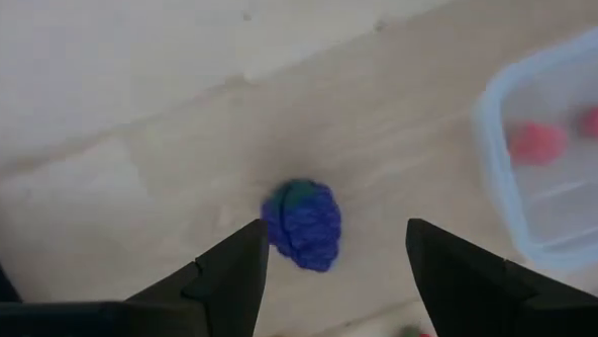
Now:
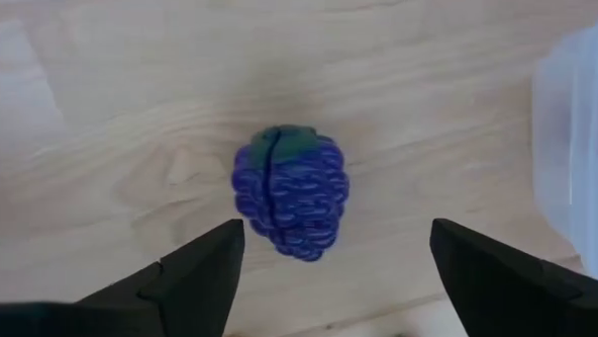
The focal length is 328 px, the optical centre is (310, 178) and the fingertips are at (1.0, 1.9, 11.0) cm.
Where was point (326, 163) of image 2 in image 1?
[321, 205]
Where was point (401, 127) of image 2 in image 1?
[378, 167]
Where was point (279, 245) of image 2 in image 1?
[297, 262]
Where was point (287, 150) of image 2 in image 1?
[294, 199]
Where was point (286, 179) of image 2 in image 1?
[295, 218]
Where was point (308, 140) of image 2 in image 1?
[307, 191]
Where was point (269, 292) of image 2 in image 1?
[297, 300]
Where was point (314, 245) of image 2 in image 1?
[323, 259]
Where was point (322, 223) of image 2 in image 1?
[325, 242]
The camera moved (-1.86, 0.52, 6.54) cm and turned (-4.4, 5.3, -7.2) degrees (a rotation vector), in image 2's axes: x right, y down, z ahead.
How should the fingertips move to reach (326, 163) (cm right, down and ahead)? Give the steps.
Same point in image 1: (321, 205)
Lens distortion: small
Without the rotation = (321, 205) rotated by (4.4, -5.3, 7.2) degrees = (289, 179)
Shift in x = 289 - 326 = -37 px
Pixels from centre = 289 - 310 = -21 px
Depth = (focal length * move right - pixels from centre * move ahead) / shift = (328 * (-1.86) - (-21) * 6.54) / (-37) = (-610.08 - (-137.34)) / (-37) = -472.74 / (-37) = 12.8 cm
Right of the camera = (x - centre x) * depth / focal length = (326 - 310) * 12.8 / 328 = 0.6 cm
Down from the camera = (y - centre y) * depth / focal length = (163 - 178) * 12.8 / 328 = -0.6 cm
From the fingertips = (right, down, depth) - fingertips = (0.6, -0.6, 12.8) - (1.0, 1.9, 11.0) = (-0.4, -2.5, 1.8) cm
Would closing now pinch that exact spot? no
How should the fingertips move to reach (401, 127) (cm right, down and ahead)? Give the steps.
Same point in image 1: (378, 167)
Lens distortion: small
Without the rotation = (378, 167) rotated by (4.4, -5.3, 7.2) degrees = (350, 149)
Shift in x = 350 - 401 = -51 px
Pixels from centre = 350 - 310 = 40 px
Depth = (focal length * move right - pixels from centre * move ahead) / shift = (328 * (-1.86) - 40 * 6.54) / (-51) = (-610.08 - 261.6) / (-51) = -871.68 / (-51) = 17.1 cm
Right of the camera = (x - centre x) * depth / focal length = (401 - 310) * 17.1 / 328 = 4.7 cm
Down from the camera = (y - centre y) * depth / focal length = (127 - 178) * 17.1 / 328 = -2.7 cm
From the fingertips = (right, down, depth) - fingertips = (4.7, -2.7, 17.1) - (1.0, 1.9, 11.0) = (3.7, -4.6, 6.1) cm
Would closing now pinch that exact spot? no
